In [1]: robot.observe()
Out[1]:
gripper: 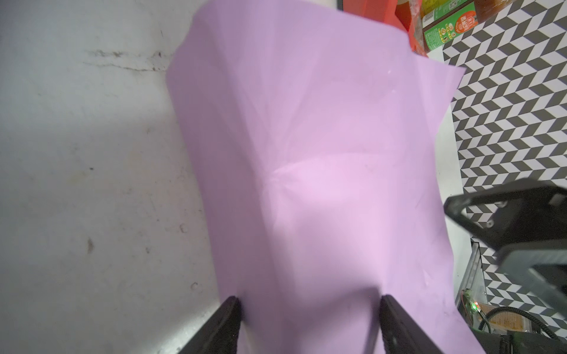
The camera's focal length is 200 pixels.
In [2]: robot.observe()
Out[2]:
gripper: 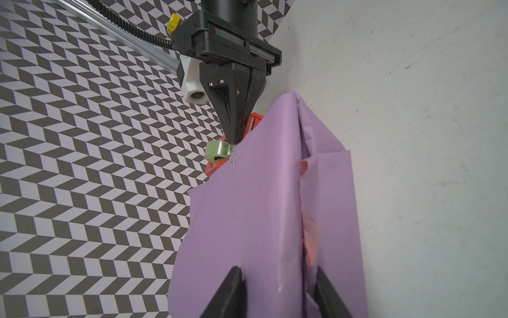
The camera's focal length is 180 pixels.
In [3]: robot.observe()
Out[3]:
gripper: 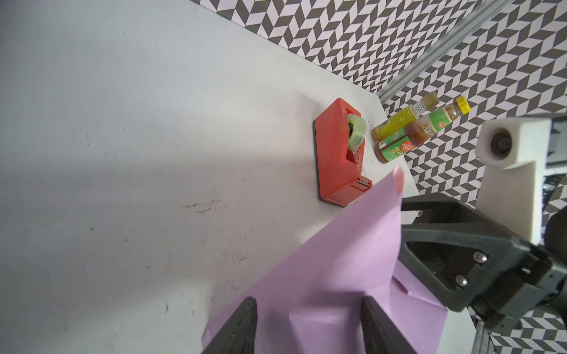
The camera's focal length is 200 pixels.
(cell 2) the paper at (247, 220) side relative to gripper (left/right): left
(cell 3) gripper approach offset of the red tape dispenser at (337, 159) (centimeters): 23
